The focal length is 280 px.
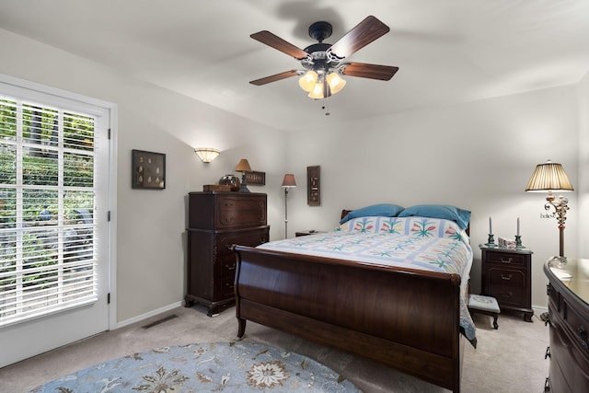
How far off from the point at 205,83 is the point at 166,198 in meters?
1.37

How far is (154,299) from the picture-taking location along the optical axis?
10.2ft

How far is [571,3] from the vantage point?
5.91ft

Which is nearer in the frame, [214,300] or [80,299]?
[80,299]

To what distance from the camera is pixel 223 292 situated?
10.5 feet

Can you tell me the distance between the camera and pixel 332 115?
169 inches

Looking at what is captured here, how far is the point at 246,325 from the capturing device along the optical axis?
9.07 feet

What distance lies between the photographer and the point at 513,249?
309 cm

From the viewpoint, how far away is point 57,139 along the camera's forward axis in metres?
2.41

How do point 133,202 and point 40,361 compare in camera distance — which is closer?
point 40,361

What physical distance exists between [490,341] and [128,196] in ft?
12.2

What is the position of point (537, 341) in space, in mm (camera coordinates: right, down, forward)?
(2172, 1298, 2512)

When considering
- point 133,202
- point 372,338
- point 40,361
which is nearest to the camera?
point 372,338

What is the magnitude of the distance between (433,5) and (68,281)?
354cm

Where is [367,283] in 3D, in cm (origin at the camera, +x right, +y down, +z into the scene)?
(49, 58, 190)

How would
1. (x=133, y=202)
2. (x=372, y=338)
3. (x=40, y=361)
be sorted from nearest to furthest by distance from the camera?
(x=372, y=338)
(x=40, y=361)
(x=133, y=202)

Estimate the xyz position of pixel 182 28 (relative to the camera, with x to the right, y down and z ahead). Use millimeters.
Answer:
(-835, -1257, 2102)

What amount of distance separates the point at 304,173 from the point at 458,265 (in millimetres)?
3175

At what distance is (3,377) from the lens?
78.5 inches

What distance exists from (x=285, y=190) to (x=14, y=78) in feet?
11.9

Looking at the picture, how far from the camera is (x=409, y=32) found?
2.12 m

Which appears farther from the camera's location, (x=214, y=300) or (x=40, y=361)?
(x=214, y=300)

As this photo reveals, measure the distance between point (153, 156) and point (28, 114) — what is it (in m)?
1.04
